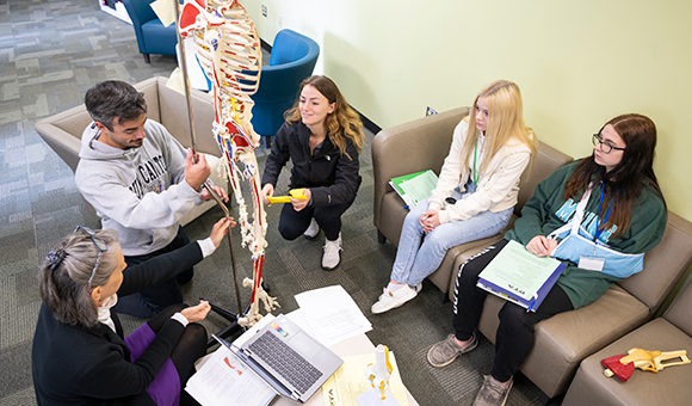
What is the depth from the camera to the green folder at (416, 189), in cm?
240.2
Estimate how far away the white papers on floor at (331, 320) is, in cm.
160.1
